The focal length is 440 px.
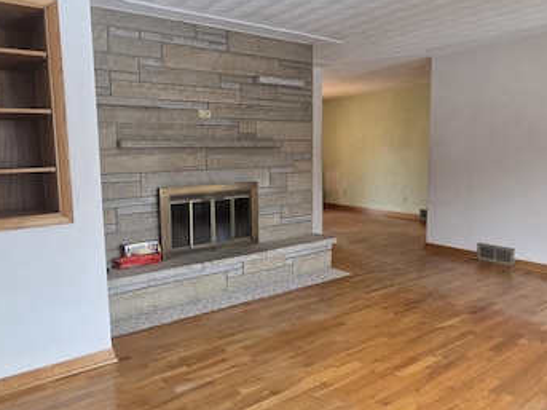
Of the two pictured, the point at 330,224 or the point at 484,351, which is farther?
the point at 330,224

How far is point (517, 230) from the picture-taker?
4481mm

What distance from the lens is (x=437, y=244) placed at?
516 cm

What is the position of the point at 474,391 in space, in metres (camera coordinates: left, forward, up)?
(-0.98, 2.17, -0.91)

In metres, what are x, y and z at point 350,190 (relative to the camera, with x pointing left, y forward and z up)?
(-1.51, 8.74, 0.29)

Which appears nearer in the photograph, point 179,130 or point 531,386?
point 531,386

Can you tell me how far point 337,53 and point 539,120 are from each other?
208cm

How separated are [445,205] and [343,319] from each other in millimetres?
2602

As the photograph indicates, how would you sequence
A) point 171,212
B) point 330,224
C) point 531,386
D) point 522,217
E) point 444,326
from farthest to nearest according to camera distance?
1. point 330,224
2. point 522,217
3. point 171,212
4. point 444,326
5. point 531,386

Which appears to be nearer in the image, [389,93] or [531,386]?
[531,386]

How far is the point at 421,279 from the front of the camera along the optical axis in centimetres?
402

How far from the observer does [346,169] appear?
8.73 m

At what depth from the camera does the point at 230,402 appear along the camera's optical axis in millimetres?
2061

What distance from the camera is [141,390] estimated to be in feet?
7.12

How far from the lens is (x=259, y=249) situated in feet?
12.5

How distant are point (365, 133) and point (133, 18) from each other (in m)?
5.68

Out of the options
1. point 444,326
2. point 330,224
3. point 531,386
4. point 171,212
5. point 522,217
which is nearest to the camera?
point 531,386

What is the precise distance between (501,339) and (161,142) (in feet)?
9.03

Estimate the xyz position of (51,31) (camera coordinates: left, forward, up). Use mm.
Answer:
(1079, 2083, 845)

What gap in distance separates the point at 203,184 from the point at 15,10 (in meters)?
1.95

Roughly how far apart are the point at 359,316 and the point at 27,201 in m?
2.27

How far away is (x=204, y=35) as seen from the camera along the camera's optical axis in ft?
12.0

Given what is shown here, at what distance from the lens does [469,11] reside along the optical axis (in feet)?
11.1
